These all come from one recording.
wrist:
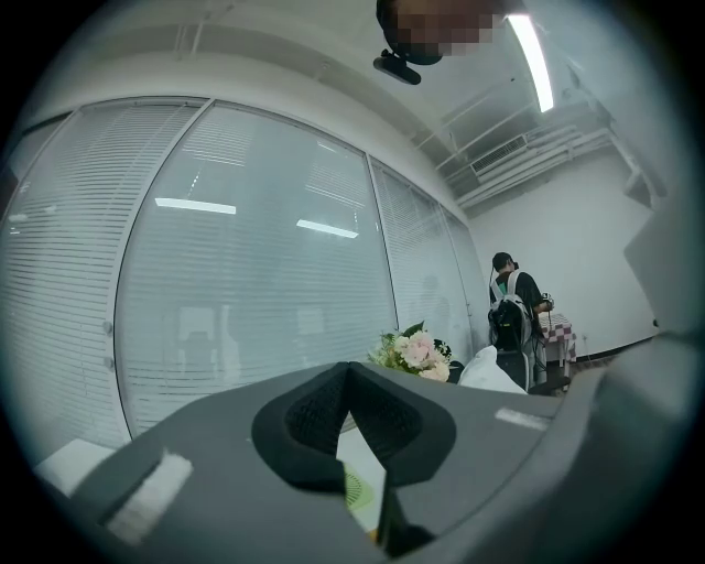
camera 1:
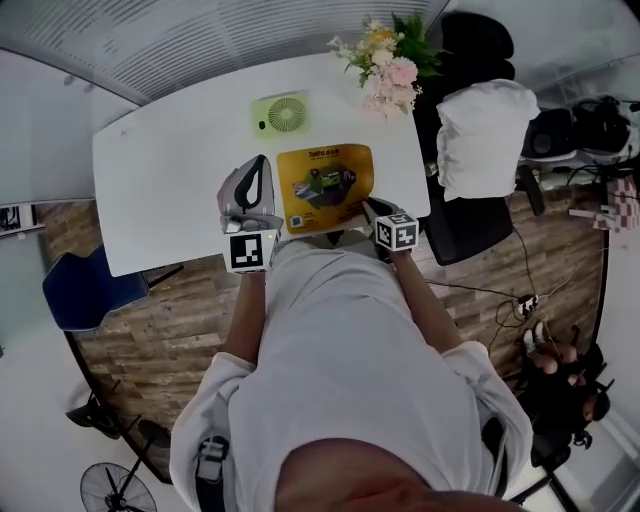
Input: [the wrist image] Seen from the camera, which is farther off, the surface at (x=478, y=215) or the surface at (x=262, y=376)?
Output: surface at (x=478, y=215)
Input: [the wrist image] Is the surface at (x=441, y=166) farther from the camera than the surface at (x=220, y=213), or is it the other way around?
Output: surface at (x=441, y=166)
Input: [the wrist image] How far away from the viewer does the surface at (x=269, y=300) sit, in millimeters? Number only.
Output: 480
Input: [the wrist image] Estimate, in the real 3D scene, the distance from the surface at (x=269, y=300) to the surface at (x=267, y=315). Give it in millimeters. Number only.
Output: 48
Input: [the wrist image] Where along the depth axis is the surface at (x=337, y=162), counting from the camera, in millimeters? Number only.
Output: 841
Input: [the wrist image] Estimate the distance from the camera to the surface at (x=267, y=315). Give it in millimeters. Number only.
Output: 465
